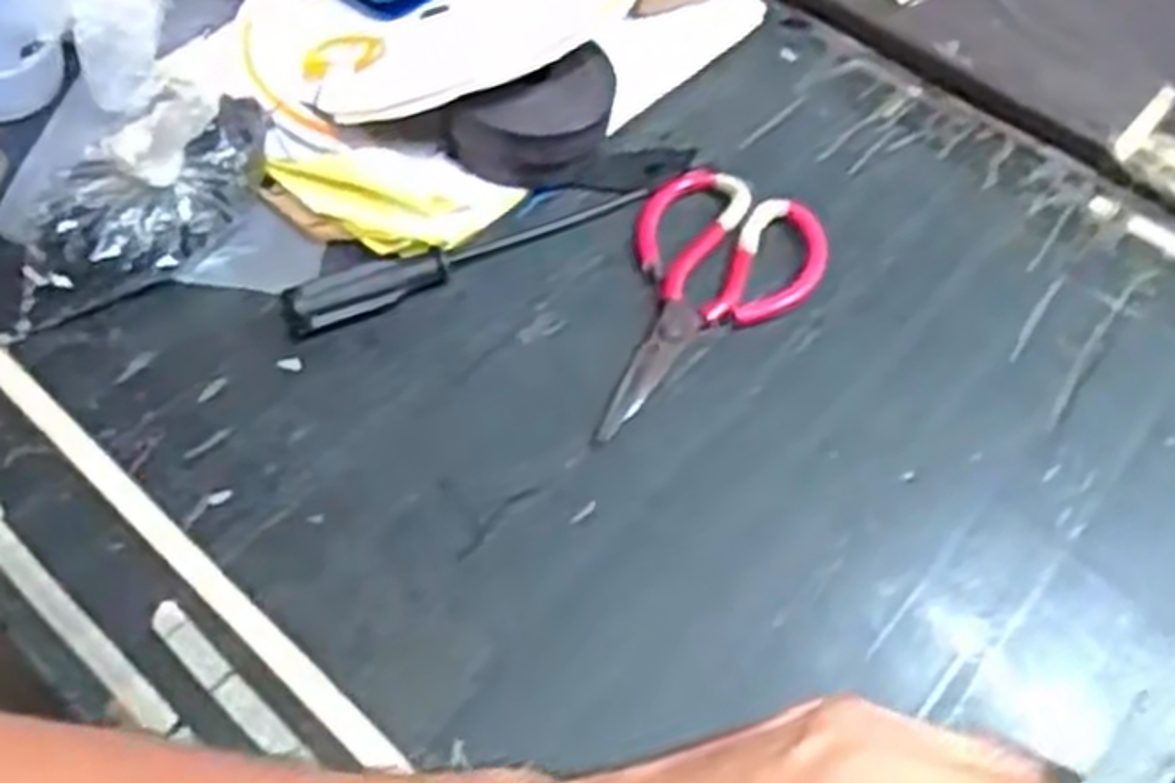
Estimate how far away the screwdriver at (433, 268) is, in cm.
67.8
